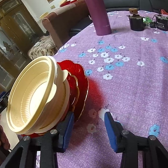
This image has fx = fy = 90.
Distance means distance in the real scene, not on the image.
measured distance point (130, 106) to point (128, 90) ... 0.033 m.
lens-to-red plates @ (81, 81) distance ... 0.176 m.
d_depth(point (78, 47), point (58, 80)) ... 0.210 m.
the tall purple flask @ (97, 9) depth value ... 0.252 m.
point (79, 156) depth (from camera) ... 0.130 m.
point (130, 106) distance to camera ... 0.152 m.
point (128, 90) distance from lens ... 0.171 m.
